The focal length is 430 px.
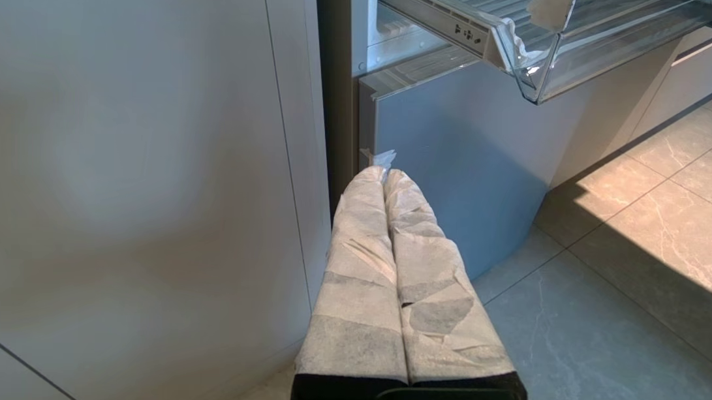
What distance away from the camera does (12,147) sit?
433mm

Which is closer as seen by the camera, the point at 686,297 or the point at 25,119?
the point at 25,119

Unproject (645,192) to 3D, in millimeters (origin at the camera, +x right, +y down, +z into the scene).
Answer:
(1029, -25, 1570)

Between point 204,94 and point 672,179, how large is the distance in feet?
5.704

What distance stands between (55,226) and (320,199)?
1.324 feet

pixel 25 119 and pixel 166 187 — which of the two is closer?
pixel 25 119

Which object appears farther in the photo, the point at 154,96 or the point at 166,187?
the point at 166,187

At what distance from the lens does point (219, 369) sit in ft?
3.108

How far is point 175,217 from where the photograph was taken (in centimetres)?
61.4

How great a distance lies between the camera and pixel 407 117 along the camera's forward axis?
64.4 cm

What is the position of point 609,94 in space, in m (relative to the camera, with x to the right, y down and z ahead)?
(0.695, -0.292, 1.213)

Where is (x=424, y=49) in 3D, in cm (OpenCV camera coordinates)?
(10.3, -23.3, 67.1)

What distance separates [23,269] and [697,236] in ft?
5.876

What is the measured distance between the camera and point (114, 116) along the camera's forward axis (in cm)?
47.5

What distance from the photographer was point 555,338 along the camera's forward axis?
1.193 metres

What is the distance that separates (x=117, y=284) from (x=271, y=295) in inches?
12.47

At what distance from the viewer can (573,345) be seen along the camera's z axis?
118.0 cm

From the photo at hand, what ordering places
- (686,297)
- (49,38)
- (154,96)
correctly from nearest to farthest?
(49,38) < (154,96) < (686,297)

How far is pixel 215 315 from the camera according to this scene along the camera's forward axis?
814 mm

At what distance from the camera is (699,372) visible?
45.03 inches

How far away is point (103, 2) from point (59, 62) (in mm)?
73

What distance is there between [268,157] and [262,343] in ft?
1.720

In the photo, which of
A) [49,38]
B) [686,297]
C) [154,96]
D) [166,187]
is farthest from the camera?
[686,297]
